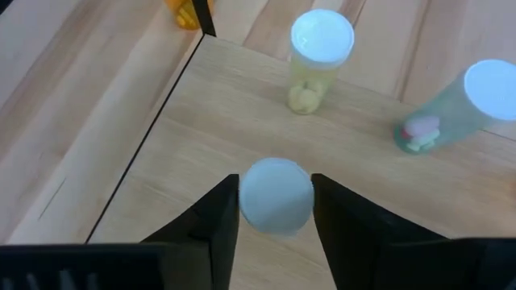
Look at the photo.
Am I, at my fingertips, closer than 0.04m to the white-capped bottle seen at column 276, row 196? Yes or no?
yes

